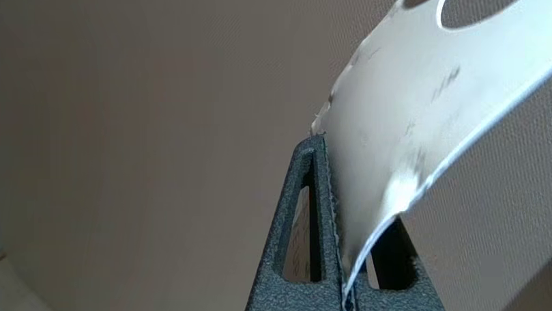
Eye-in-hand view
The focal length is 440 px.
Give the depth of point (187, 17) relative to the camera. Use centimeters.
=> 27.1
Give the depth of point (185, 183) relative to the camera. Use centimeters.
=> 36.7
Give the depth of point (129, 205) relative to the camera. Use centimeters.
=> 45.5
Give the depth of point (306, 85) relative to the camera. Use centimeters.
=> 24.0
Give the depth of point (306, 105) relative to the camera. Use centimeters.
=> 24.7
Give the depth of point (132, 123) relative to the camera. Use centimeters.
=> 37.3
